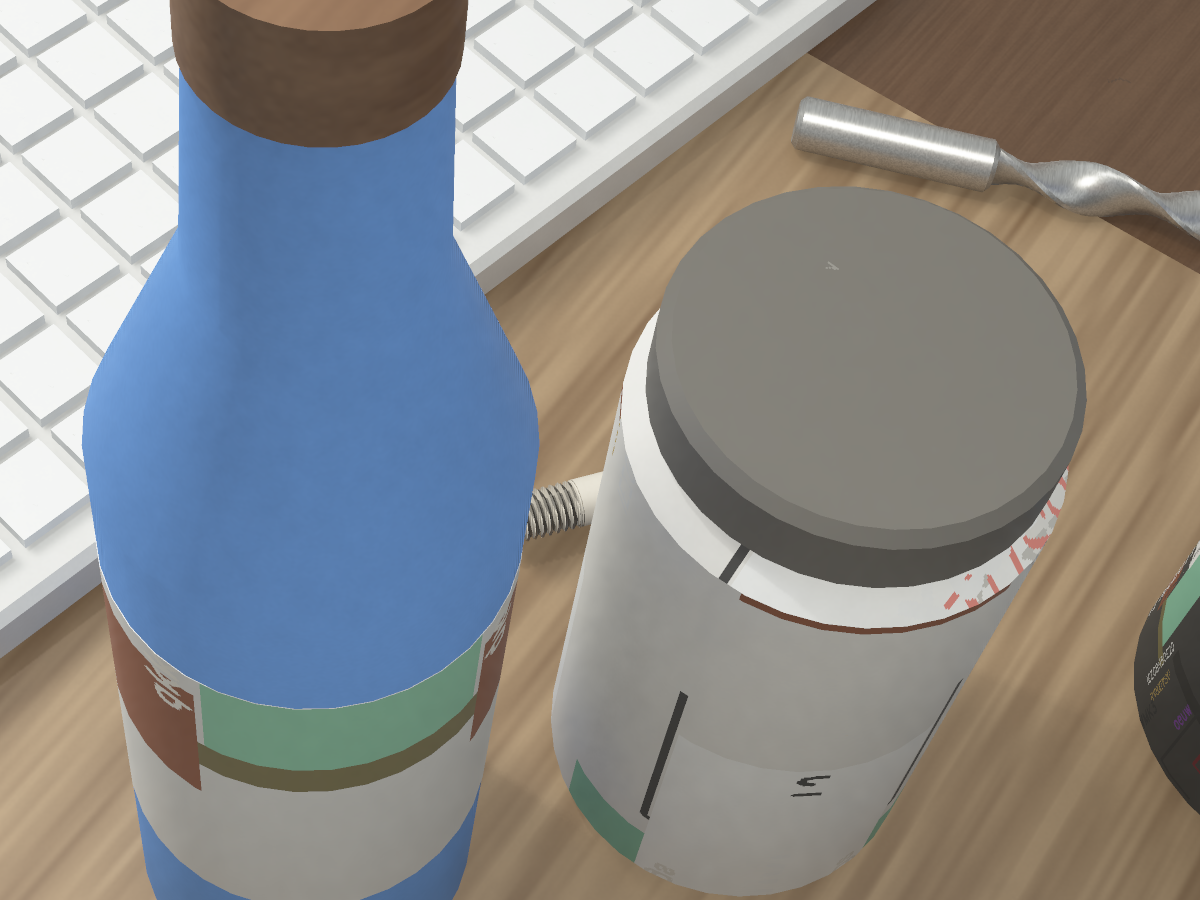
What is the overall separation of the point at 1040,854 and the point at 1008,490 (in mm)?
140

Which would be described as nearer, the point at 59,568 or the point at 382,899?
the point at 382,899

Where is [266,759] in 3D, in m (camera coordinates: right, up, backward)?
(-0.047, -0.043, -0.312)

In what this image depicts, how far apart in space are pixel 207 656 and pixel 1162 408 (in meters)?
0.263

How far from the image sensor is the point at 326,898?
1.174 feet

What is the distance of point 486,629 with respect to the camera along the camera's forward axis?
307 mm

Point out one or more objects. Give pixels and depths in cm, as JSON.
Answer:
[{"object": "bottle", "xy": [310, 468], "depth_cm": 26.2}]

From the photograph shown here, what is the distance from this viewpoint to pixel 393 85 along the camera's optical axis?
217 mm

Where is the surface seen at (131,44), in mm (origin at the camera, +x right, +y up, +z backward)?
(-102, 89, -485)

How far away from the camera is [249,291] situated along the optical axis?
0.800ft

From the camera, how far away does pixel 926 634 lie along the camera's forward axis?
0.322 metres

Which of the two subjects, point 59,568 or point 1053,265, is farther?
point 1053,265

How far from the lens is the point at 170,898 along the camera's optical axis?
0.385 m

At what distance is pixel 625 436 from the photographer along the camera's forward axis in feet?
1.078

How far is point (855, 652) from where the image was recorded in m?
0.323

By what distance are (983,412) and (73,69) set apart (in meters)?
0.245

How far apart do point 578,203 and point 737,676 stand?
0.172 meters
